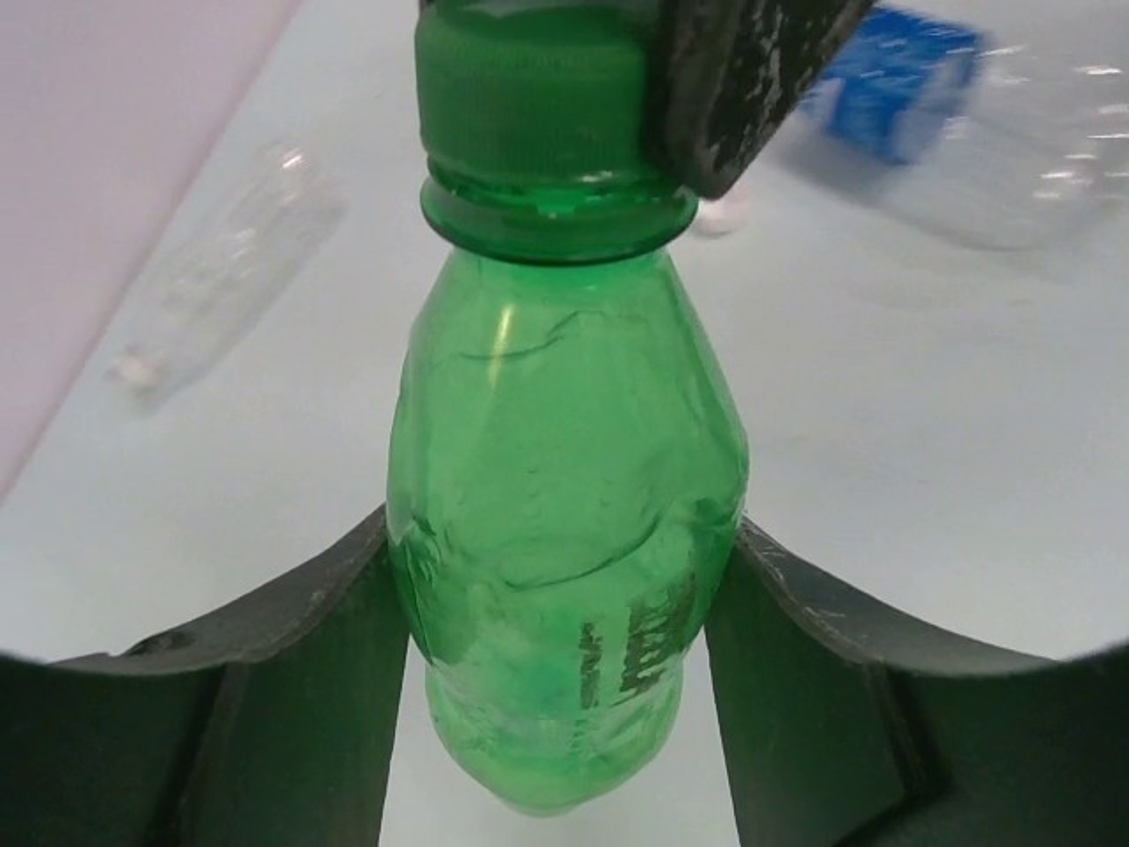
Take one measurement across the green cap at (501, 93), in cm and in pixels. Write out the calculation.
Real size ≈ 2.4 cm
Opposite edges: (418, 93), (644, 93)
Apparent size = 644 - 418 = 226 px
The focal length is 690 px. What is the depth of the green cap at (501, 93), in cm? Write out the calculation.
Distance from the camera = focal length * real size / apparent size = 690 * 2.4 / 226 = 7.3 cm
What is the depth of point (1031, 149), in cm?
33.2
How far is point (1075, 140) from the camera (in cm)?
32.6
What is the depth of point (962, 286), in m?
0.320
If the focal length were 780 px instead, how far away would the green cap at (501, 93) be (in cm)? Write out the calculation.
Distance from the camera = focal length * real size / apparent size = 780 * 2.4 / 226 = 8.3 cm
